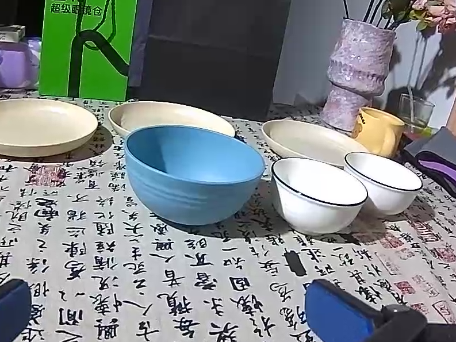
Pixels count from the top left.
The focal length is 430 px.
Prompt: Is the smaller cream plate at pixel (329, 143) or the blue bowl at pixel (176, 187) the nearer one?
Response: the blue bowl

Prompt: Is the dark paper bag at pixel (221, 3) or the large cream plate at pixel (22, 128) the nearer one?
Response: the large cream plate

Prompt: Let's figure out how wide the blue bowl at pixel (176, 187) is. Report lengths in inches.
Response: 5.1 inches

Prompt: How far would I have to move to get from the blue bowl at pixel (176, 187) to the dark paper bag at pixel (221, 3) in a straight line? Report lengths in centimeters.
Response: 50.2 centimeters

